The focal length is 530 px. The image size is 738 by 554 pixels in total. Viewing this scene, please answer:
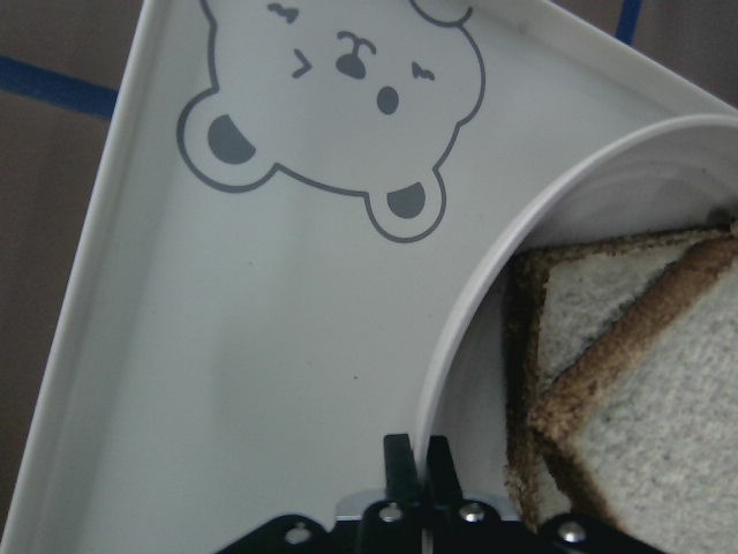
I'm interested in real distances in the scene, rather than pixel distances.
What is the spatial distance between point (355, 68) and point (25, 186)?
11.9 centimetres

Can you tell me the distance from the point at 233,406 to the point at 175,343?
31 mm

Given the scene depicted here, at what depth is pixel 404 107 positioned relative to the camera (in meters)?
0.21

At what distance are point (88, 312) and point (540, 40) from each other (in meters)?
0.21

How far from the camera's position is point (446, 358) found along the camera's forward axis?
148mm

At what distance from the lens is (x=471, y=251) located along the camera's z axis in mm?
225

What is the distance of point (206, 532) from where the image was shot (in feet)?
0.62

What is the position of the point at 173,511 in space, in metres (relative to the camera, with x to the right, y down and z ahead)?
(-0.069, 0.081, 0.185)

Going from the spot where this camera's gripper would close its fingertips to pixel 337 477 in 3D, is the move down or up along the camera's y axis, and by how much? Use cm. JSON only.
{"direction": "down", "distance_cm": 2.0}

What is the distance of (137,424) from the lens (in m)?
0.18

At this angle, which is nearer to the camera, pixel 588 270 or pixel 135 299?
pixel 588 270

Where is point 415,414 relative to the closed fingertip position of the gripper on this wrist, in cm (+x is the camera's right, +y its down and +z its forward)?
(0.6, -0.2, 6.0)

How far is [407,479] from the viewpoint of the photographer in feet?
0.43

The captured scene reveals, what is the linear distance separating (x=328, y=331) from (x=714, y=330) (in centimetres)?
12.6

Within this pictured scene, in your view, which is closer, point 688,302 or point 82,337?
point 688,302

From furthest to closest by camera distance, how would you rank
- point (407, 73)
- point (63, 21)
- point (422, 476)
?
point (407, 73)
point (63, 21)
point (422, 476)

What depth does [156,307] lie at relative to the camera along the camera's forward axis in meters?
0.18

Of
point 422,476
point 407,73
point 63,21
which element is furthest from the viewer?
point 407,73

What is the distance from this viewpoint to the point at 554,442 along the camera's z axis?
0.16 metres

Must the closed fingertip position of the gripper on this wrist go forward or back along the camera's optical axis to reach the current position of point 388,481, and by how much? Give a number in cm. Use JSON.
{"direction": "back", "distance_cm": 2.9}

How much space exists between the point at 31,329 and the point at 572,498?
177mm

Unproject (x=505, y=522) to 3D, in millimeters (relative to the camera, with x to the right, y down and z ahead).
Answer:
(28, 51, 113)

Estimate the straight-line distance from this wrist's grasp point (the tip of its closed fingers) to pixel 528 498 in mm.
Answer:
43

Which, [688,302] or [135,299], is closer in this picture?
[688,302]

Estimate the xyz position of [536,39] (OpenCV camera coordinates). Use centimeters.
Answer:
(7.1, -10.3, 23.0)

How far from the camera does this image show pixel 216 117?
0.18 metres

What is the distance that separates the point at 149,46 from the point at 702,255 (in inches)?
7.16
